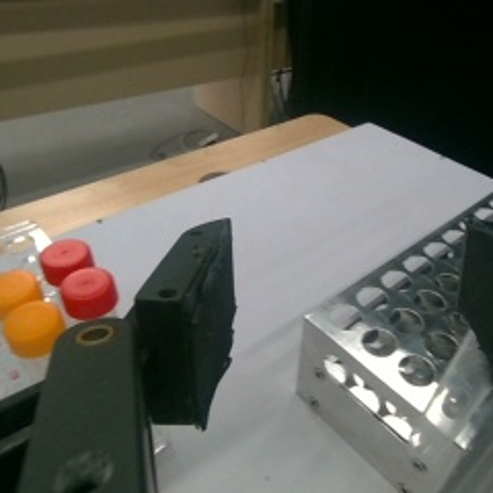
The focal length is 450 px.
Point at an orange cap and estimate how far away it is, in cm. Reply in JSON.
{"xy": [33, 325], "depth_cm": 16.7}
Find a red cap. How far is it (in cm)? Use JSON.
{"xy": [89, 292], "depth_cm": 17.5}
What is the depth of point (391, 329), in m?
0.24
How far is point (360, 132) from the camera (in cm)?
61.3
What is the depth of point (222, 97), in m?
2.08
